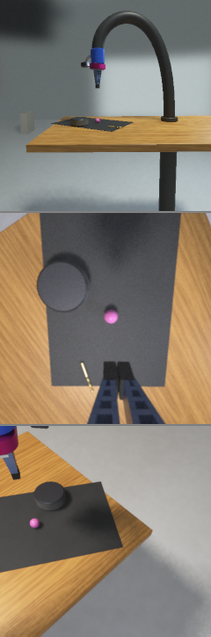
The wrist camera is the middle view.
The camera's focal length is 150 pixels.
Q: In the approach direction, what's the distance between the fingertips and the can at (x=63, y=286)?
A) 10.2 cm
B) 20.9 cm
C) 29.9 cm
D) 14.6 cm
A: D
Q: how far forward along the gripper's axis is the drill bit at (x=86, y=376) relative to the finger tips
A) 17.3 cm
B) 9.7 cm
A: A
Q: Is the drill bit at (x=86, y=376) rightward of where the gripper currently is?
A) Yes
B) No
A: B
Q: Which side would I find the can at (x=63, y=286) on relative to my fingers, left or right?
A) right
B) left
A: B
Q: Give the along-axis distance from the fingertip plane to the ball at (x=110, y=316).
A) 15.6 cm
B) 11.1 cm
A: A
